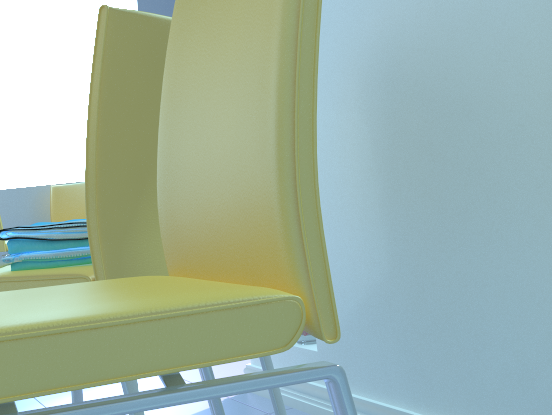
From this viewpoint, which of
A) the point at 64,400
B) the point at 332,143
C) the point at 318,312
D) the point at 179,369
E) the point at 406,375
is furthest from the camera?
the point at 64,400

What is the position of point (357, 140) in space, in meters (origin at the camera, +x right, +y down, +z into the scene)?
(0.14, -0.11, 1.50)

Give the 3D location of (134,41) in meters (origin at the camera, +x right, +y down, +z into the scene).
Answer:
(-0.18, -0.21, 1.14)

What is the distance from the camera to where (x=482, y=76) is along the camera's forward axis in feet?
3.92

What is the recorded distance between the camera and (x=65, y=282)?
1.15 m

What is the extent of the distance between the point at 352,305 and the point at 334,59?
44 cm

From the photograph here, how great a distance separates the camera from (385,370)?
150 cm

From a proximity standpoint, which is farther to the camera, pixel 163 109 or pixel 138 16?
pixel 138 16

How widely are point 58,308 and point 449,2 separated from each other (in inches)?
31.1

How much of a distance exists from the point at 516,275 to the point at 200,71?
55cm

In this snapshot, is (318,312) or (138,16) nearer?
(318,312)

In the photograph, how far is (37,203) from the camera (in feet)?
19.7

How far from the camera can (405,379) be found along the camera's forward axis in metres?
1.45

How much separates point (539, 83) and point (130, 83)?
52 cm

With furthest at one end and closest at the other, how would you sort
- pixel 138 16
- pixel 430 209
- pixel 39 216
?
1. pixel 39 216
2. pixel 430 209
3. pixel 138 16

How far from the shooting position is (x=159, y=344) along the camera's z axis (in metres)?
0.58

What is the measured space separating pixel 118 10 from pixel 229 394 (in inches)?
25.8

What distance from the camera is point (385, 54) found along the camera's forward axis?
1.40m

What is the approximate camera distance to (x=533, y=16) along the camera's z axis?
1096mm

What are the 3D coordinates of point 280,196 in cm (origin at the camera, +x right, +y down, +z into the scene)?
(0, -1, 64)

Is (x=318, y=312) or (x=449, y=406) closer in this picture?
(x=318, y=312)

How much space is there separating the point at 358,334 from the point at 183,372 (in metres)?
0.92

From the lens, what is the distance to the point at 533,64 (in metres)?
1.10
